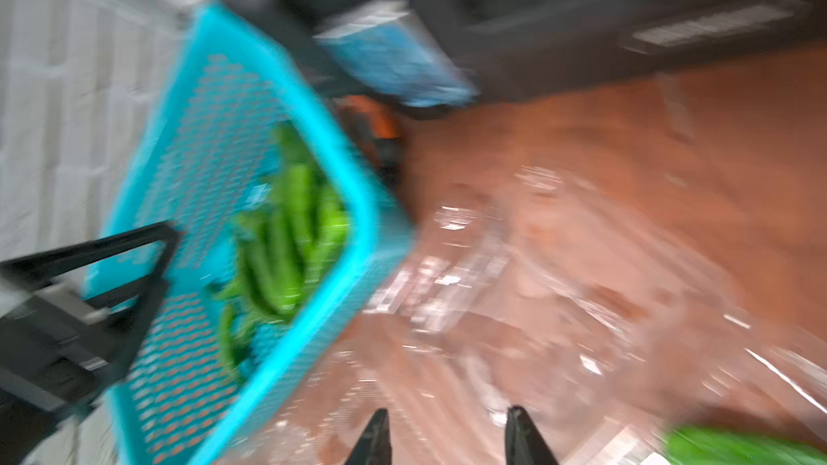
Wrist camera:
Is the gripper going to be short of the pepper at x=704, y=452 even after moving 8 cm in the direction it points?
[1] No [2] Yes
1
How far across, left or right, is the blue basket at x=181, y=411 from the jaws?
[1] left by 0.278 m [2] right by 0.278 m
1
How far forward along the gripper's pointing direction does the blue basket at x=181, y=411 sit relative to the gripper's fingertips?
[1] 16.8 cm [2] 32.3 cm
1
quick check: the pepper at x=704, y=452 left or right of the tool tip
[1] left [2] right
2
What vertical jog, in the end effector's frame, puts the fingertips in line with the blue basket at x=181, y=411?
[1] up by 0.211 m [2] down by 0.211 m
2
